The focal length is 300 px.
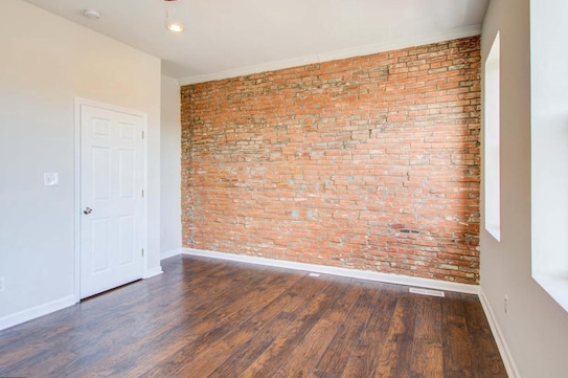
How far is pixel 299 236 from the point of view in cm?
429

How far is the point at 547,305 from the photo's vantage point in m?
1.40

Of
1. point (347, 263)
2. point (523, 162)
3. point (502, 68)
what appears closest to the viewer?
point (523, 162)

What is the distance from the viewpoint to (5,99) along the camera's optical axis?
8.69ft

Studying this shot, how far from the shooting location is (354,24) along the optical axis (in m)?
3.16

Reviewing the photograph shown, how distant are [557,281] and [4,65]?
166 inches

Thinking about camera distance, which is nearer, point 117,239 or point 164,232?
point 117,239

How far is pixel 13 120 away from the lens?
2.70m

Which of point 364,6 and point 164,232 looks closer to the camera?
point 364,6

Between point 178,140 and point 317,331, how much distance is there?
390cm

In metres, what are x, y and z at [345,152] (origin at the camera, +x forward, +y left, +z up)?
(3.92, -0.80, 0.48)

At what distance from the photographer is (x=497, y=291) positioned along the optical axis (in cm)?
247

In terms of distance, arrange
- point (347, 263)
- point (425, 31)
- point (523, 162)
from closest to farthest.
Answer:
point (523, 162)
point (425, 31)
point (347, 263)

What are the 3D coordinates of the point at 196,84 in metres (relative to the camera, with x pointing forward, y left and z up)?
(5.03, 1.47, 1.75)

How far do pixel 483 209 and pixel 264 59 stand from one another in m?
3.27

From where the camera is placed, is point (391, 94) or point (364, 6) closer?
point (364, 6)

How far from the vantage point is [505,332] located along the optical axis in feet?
7.11

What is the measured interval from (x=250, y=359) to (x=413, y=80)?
3.34m

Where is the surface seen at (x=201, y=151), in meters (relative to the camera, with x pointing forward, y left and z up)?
(5.03, 1.37, 0.63)

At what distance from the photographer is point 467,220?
3.35 m

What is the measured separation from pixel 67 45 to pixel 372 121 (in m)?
3.44

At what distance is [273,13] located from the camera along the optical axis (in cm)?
294

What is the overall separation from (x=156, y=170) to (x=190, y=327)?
2.21 m
